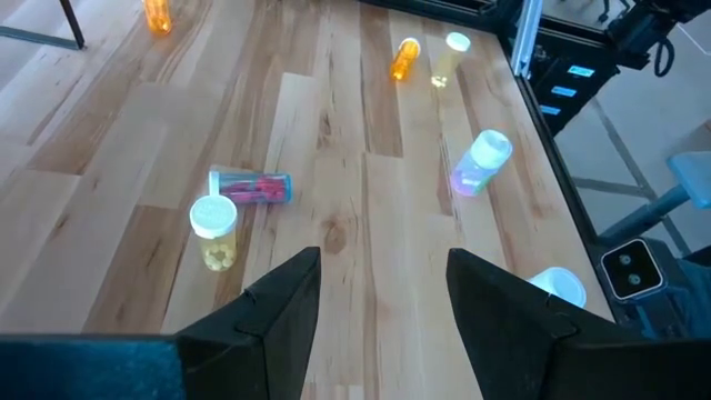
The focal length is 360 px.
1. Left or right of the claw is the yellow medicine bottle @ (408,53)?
Right
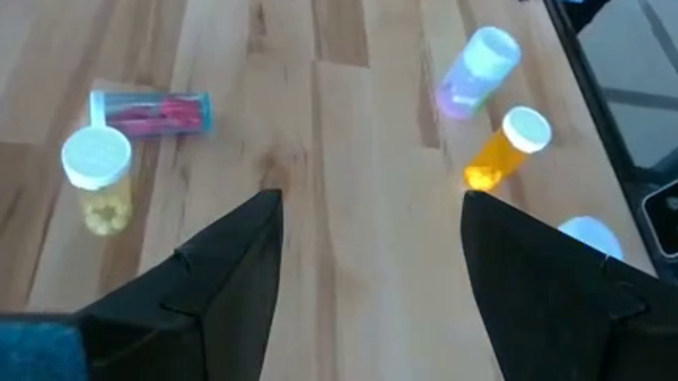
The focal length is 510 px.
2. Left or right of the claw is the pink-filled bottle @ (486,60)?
Right
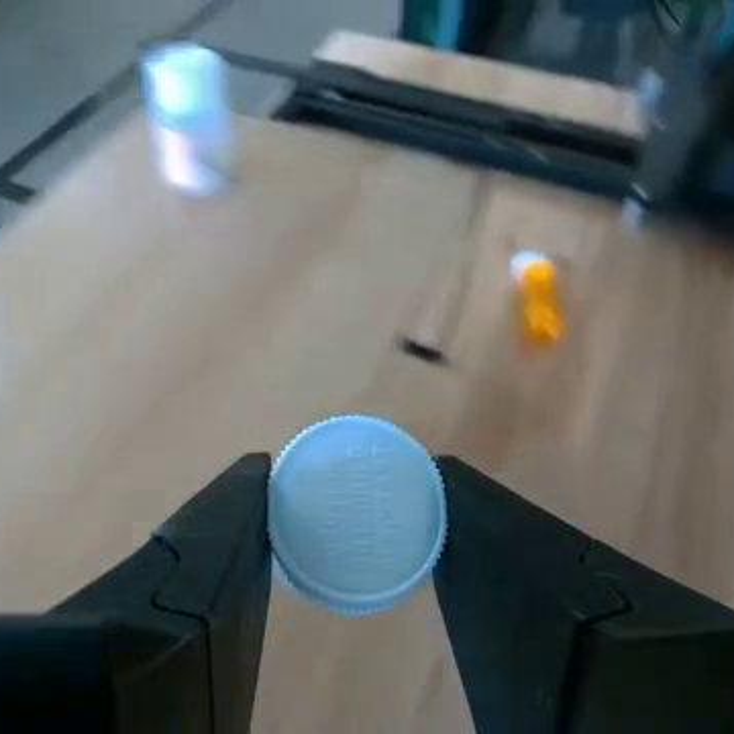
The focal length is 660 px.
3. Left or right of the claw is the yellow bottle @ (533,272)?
Right
